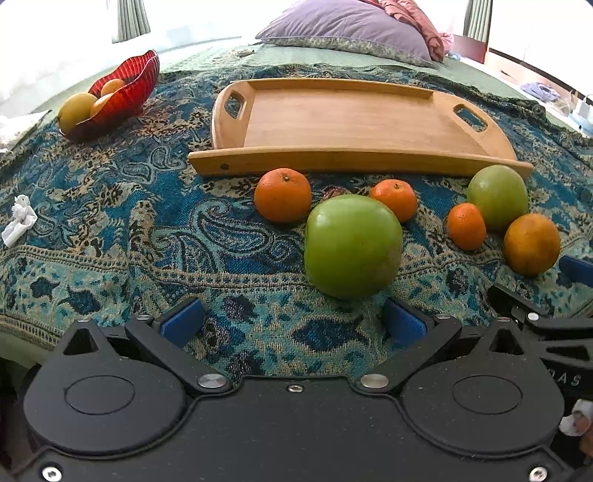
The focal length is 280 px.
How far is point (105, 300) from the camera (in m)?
0.15
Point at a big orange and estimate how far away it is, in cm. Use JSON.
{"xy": [531, 245], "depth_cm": 13.9}
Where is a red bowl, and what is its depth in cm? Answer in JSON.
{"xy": [119, 96], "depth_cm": 30.2}
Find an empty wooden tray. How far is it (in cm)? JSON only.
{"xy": [356, 122], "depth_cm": 30.7}
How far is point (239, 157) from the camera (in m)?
0.22
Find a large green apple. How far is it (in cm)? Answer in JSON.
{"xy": [352, 247], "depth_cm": 12.4}
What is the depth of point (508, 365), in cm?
5.3
